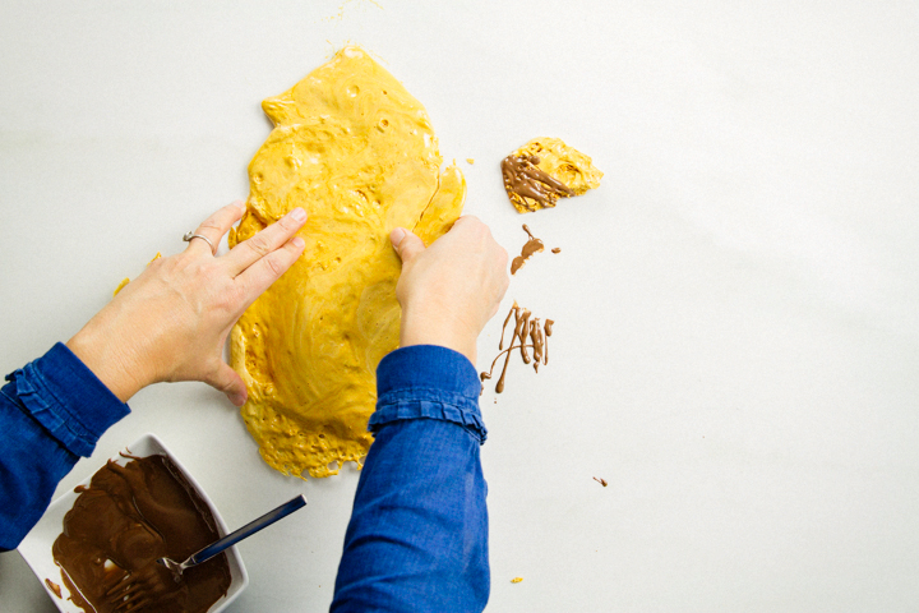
From where the picture was taken, the rolled denim cuff at column 428, row 388 is about 43.9 cm away.
